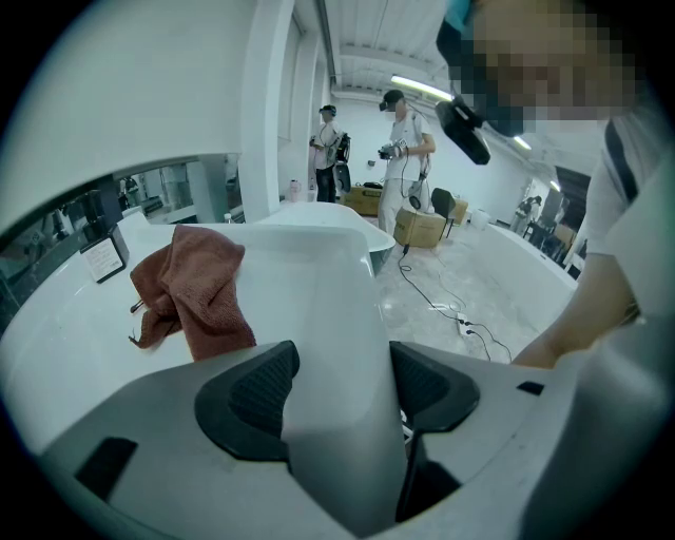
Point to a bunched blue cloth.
Bunched blue cloth not visible.
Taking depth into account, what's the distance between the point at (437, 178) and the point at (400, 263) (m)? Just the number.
3.277
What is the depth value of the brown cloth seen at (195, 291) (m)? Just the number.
0.080
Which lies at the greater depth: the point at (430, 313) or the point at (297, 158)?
point at (297, 158)
